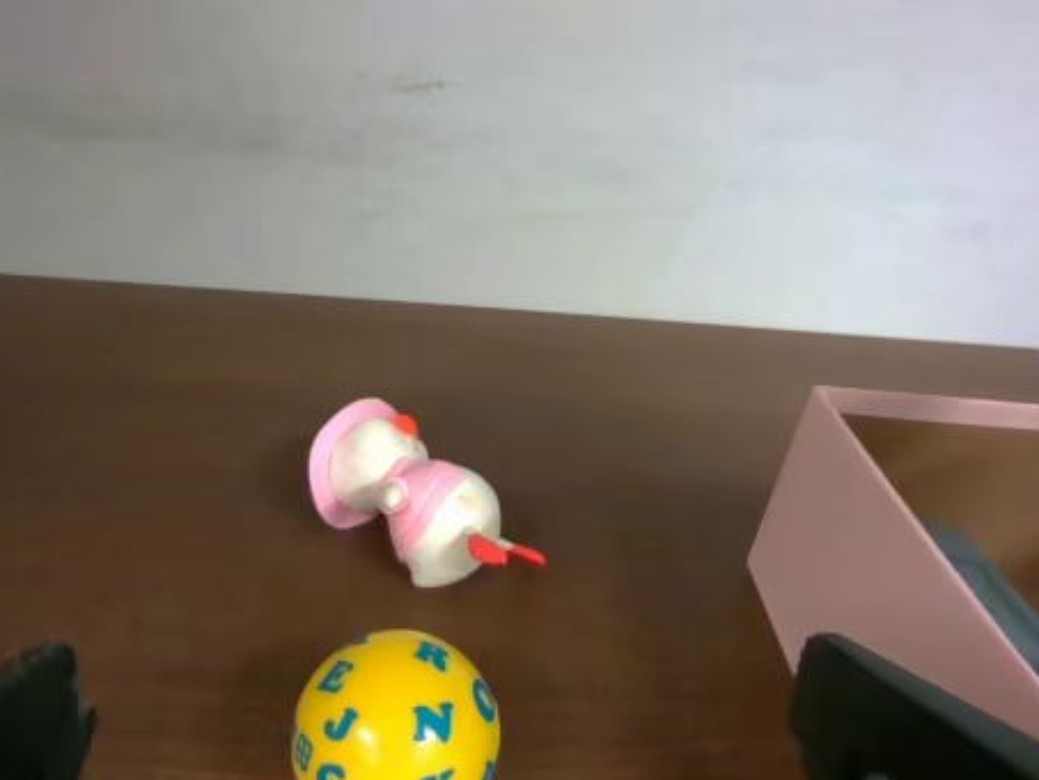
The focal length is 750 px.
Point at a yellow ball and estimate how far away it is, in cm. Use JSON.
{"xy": [395, 732], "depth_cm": 22.2}
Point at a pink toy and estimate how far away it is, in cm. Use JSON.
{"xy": [377, 473], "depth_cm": 35.0}
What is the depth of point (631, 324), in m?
0.617
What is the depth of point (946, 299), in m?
0.617
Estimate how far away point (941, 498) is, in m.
0.341
